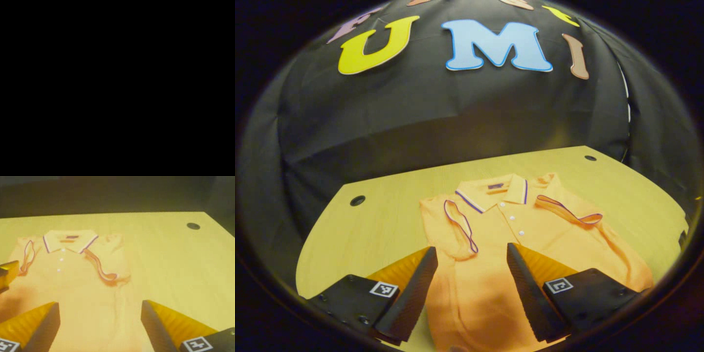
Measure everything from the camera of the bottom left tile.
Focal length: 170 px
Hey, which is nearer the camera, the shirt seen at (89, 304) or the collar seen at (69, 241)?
shirt
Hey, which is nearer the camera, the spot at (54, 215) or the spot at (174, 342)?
spot at (174, 342)
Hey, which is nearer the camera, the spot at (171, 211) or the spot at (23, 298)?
spot at (23, 298)
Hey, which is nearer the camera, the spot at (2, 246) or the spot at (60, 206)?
spot at (2, 246)
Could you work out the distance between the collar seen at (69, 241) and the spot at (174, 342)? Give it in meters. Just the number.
0.457
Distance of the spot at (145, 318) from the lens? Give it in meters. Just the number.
0.146
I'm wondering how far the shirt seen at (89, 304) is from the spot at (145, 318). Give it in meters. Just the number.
0.208
